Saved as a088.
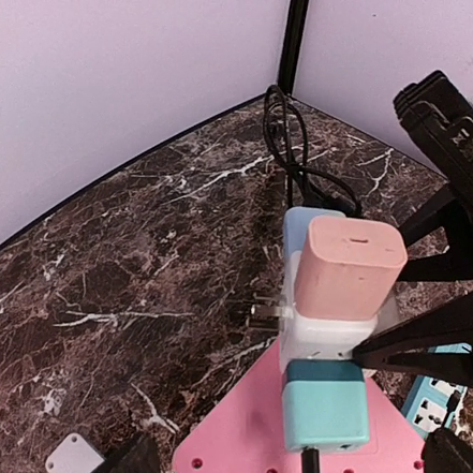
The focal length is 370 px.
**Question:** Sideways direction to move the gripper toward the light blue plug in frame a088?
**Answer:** Right.

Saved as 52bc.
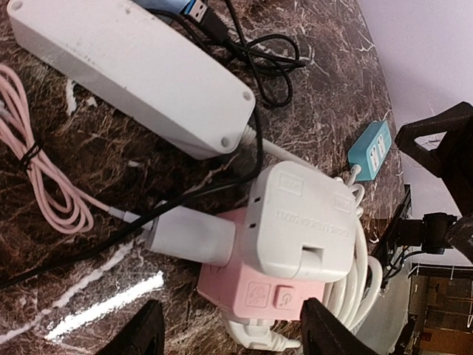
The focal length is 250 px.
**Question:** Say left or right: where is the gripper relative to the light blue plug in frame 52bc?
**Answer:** Left.

